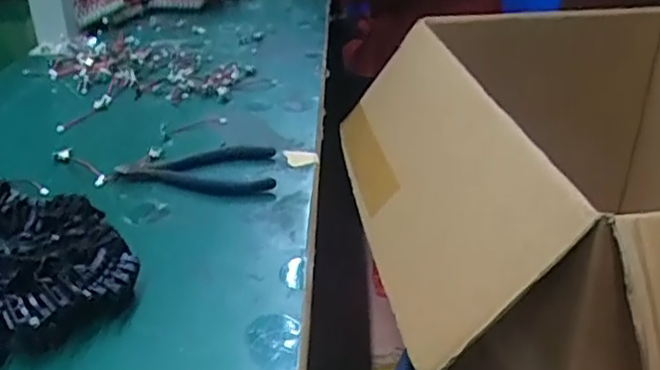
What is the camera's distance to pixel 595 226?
0.41m

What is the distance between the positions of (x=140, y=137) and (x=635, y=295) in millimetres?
385

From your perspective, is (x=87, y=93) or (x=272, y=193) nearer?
(x=272, y=193)

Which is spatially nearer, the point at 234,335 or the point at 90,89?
the point at 234,335

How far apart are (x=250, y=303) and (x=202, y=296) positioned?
31 mm

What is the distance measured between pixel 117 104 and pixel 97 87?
5.6cm

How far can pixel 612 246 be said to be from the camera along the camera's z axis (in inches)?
16.10

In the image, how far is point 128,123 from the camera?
55.4 cm

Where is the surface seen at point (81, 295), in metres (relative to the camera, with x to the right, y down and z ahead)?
(-0.123, 0.055, 0.315)

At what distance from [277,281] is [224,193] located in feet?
0.37

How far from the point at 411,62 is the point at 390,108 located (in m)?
0.08

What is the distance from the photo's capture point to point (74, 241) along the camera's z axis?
0.36 metres

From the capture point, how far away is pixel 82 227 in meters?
0.37

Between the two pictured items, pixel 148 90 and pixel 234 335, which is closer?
pixel 234 335

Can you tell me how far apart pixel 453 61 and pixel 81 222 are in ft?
1.42

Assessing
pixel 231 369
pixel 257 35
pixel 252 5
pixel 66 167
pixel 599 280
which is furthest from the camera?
pixel 252 5

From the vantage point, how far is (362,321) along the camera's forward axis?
1464 millimetres

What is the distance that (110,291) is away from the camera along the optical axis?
32.3cm

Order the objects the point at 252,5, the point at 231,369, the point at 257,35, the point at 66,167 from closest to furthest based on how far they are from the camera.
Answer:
the point at 231,369 → the point at 66,167 → the point at 257,35 → the point at 252,5

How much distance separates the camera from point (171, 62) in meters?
0.71

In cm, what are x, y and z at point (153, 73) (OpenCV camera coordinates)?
(-18.9, -11.9, 68.1)

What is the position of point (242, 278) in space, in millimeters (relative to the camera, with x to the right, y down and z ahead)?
(-51, 54, 368)

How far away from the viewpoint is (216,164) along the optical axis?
1.591ft
